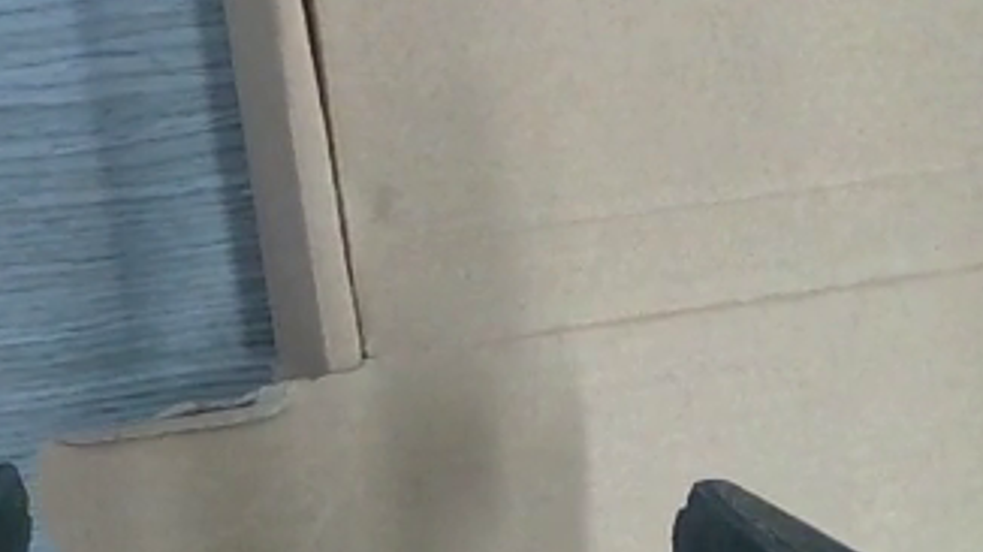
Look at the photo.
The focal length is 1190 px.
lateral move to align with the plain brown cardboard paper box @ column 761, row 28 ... right: 6.7 centimetres
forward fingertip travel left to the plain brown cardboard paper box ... 7.9 centimetres
